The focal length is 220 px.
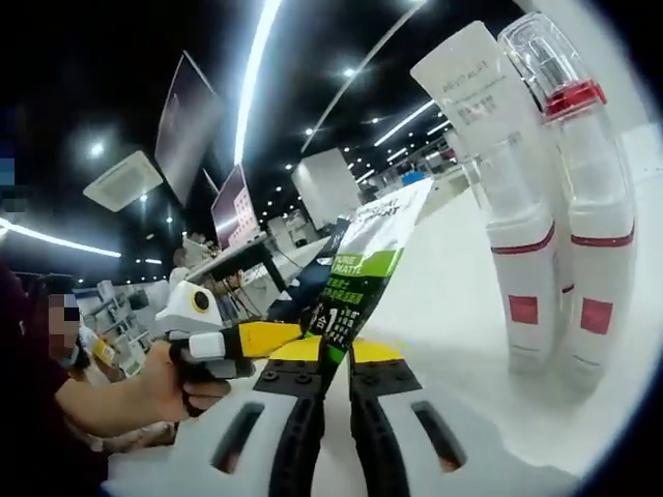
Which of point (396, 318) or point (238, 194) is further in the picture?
point (238, 194)

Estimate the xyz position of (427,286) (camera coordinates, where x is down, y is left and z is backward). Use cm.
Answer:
(5.8, -12.3, -27.4)

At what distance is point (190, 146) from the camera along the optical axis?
59.0cm

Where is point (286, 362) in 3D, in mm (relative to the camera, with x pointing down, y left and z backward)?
(53, 22, -85)

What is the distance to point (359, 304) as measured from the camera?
10.9 cm

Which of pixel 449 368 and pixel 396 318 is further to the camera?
pixel 396 318

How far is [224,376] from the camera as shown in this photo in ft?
0.488

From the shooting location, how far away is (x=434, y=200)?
8.141 feet

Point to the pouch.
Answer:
(365, 264)

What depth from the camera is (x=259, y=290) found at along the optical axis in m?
1.666

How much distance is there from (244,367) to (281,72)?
2968 millimetres

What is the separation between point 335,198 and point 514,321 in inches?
190.56

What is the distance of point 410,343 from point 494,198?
157 millimetres

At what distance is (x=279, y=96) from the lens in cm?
249.8

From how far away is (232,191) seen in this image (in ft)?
2.134

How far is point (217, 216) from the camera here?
79.1 cm

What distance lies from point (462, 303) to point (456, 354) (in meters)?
0.073

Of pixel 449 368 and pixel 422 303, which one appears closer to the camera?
pixel 449 368
